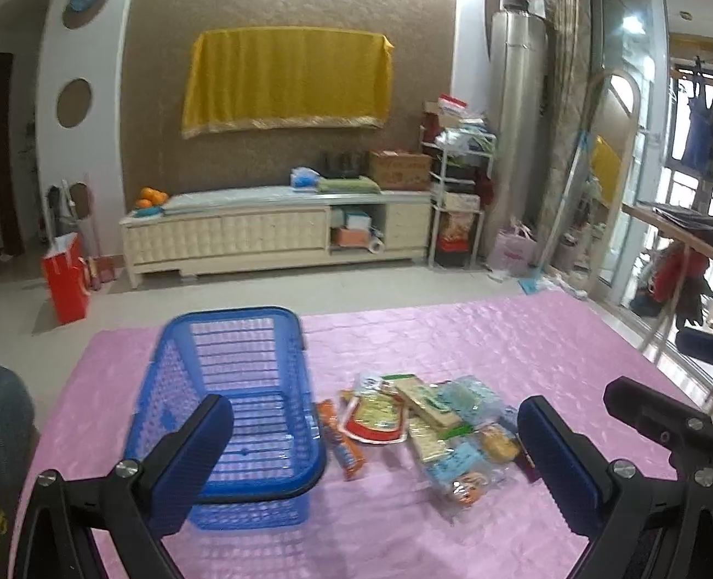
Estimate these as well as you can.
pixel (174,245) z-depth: 1.55m.
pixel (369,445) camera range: 0.39m.
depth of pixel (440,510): 0.30m.
